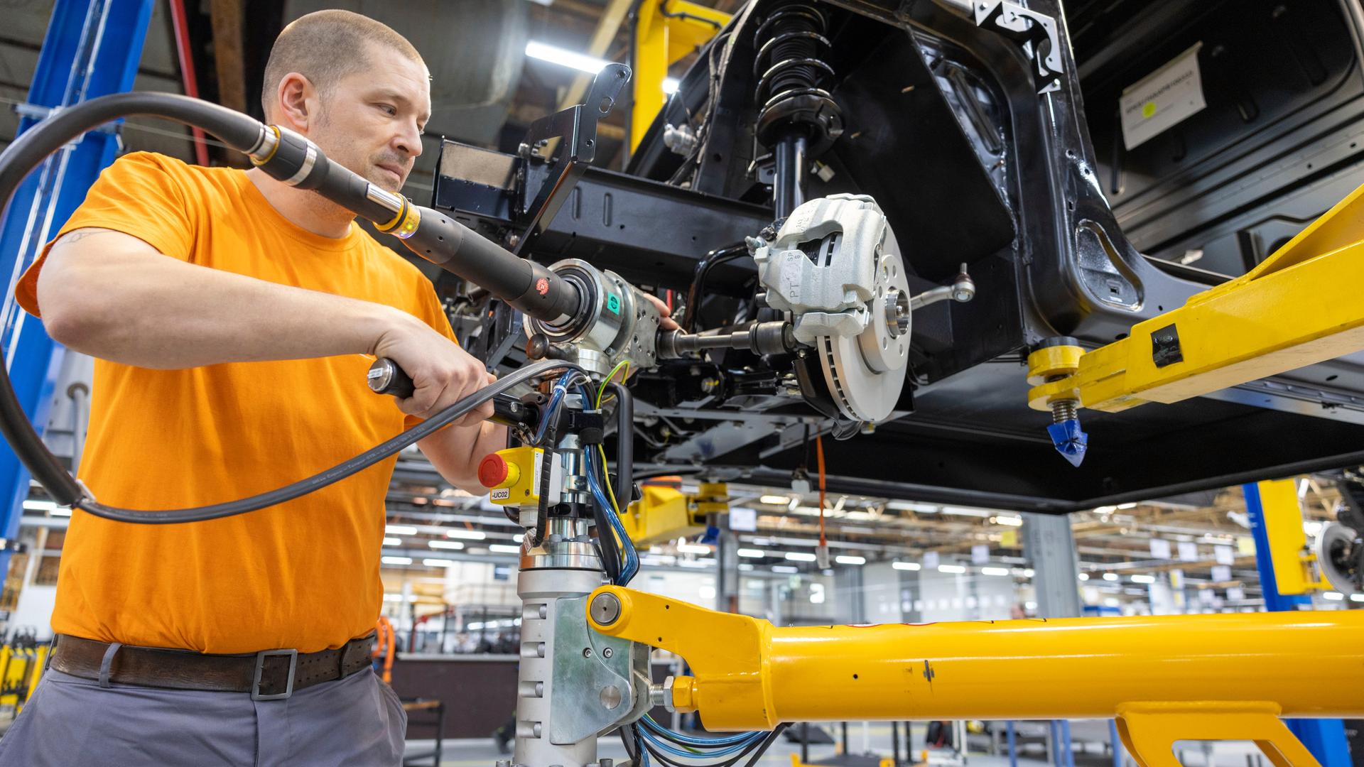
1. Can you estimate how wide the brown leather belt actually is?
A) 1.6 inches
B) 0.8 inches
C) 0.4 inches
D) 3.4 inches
A) 1.6 inches
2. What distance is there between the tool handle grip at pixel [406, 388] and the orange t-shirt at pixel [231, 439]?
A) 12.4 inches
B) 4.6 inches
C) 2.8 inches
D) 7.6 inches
A) 12.4 inches
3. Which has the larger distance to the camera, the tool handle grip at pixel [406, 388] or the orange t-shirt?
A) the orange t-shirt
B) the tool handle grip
A) the orange t-shirt
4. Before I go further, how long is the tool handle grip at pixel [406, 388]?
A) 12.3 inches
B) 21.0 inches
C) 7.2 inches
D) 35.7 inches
C) 7.2 inches
